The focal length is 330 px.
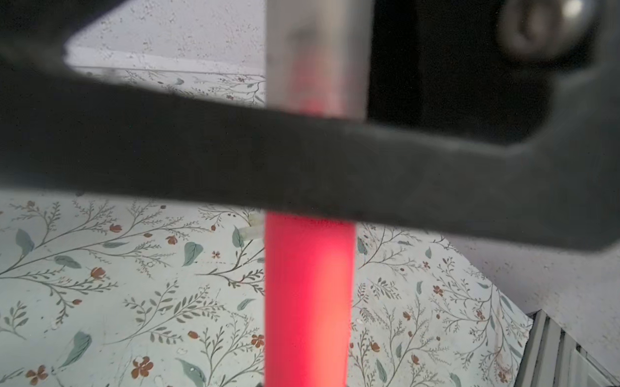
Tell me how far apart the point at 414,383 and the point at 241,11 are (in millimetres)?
680

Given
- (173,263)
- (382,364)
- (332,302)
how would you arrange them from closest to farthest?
(332,302) < (173,263) < (382,364)

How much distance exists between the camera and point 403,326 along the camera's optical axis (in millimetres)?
424

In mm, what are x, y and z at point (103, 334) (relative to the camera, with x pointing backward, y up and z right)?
(-267, -110, -171)

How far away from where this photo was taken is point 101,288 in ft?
0.958

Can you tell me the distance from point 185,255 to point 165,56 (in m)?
0.439

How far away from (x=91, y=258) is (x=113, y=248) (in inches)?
0.82

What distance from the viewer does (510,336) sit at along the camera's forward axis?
51.2 cm

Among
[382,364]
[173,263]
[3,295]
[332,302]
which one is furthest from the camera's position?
[382,364]

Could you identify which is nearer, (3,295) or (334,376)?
(334,376)

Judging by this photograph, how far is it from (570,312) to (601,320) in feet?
0.131

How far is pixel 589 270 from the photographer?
21.60 inches

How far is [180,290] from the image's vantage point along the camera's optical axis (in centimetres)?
32.4

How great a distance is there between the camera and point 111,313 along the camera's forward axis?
11.07 inches

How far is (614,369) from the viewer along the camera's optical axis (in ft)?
1.811

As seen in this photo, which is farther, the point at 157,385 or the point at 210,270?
the point at 210,270

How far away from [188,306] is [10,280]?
0.462 feet

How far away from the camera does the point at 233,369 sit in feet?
0.960

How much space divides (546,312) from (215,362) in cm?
59.7

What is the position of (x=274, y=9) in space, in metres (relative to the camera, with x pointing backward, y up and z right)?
(-0.052, 0.026, -0.006)

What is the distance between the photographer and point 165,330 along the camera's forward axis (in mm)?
291

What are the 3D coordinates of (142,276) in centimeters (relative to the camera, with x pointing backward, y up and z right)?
(-31.6, -7.6, -16.3)

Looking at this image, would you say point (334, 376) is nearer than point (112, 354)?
Yes
